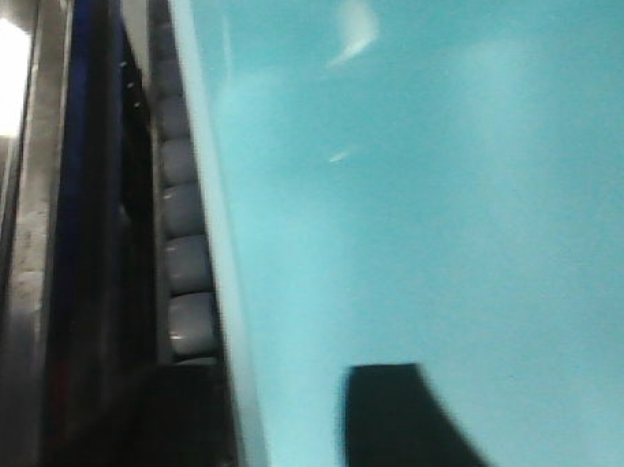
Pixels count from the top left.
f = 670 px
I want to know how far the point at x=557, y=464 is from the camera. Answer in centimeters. Somewhere near 20.8 cm.
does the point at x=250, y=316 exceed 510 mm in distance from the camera nope
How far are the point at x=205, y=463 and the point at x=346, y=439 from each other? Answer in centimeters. About 1.9 cm apart.
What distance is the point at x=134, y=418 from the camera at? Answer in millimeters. About 89 mm from the camera.
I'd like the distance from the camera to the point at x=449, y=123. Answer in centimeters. It's roughly 23.2 cm from the lens.
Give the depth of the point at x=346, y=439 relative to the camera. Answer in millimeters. Roughly 92 mm.
